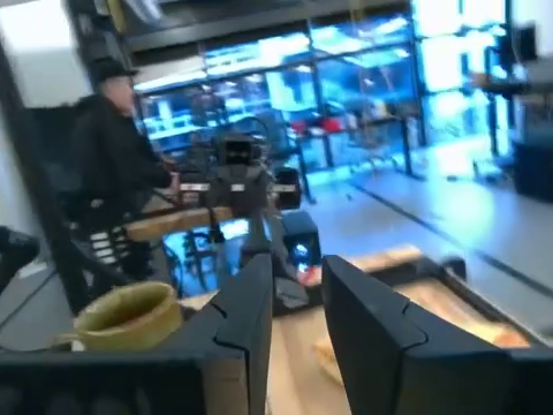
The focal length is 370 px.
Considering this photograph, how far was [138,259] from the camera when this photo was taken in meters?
1.698

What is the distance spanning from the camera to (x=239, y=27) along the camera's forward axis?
3751 mm

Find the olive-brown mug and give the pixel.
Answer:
(128,314)

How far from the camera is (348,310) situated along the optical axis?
8.5 centimetres

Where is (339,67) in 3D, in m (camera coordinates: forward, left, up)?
(3.831, -0.640, 1.433)

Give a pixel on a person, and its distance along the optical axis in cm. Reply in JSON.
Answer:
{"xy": [116, 138], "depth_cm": 166.2}

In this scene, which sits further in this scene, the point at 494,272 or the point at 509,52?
the point at 509,52

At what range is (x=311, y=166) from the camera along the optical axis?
401.8 cm

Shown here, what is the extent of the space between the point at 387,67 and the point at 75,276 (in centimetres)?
382.6

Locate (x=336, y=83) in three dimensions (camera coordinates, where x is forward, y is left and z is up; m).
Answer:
(3.868, -0.621, 1.280)

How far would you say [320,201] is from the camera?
4.050m

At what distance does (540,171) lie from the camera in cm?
287.3

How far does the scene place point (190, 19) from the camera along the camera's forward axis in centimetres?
370.6

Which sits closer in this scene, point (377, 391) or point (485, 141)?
point (377, 391)

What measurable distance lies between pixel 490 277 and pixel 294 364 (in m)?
1.955

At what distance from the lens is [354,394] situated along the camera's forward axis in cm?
8.3

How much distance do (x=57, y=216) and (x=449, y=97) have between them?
4049 mm

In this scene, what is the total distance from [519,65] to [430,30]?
91.4cm

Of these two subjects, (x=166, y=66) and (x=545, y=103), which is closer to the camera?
(x=545, y=103)
